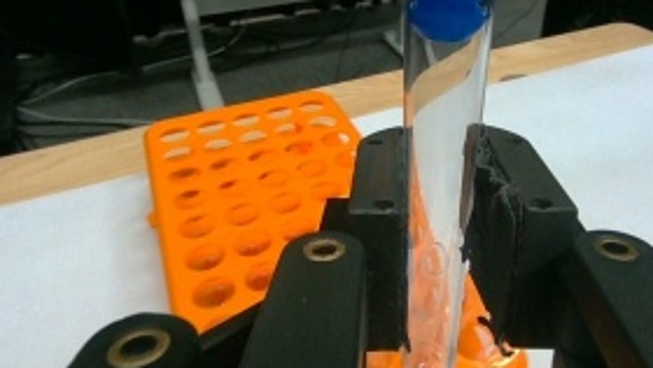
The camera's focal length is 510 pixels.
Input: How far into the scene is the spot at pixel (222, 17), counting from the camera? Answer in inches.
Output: 82.2 in
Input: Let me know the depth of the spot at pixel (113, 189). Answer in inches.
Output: 14.4 in
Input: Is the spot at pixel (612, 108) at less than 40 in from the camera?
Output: yes
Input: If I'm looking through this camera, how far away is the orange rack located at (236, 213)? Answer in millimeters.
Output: 273 mm
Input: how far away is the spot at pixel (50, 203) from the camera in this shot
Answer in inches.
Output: 14.2 in
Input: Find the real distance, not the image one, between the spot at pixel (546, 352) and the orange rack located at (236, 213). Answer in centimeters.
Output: 17.3 cm
